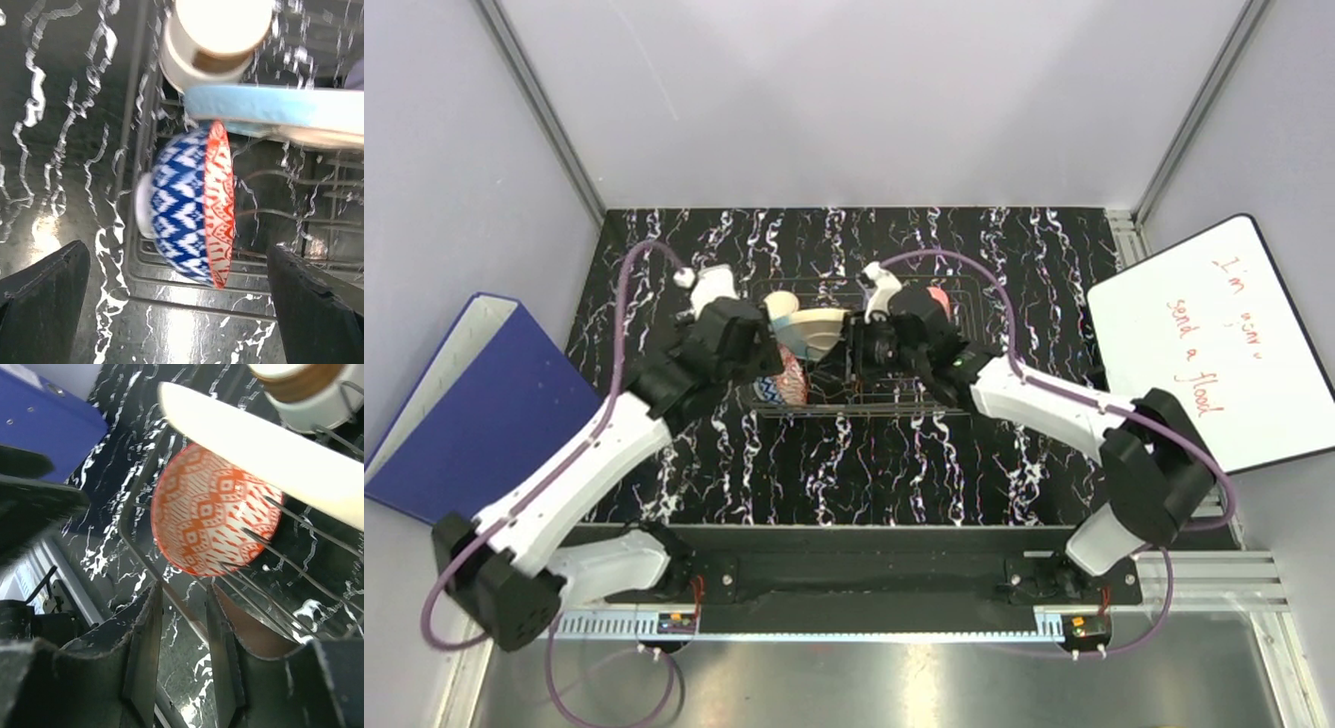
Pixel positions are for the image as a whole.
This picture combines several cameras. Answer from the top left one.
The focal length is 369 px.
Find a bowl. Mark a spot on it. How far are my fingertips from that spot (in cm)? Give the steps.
Where the fingertips would meet: pixel (179, 253), depth ≈ 14.9 cm
Bowl: pixel (197, 208), depth ≈ 20.5 cm
Ahead = object depth - fingertip depth = 20.5 - 14.9 = 5.6 cm
Right of the fingertips ≈ 0.9 cm
Down from the fingertips ≈ -1.8 cm
Straight-line distance = √(ahead² + right² + down²) = √(5.6² + 0.9² + (-1.8)²) = 6.0 cm
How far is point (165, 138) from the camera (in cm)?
33.9
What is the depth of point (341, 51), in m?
0.367
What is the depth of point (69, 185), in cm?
32.5
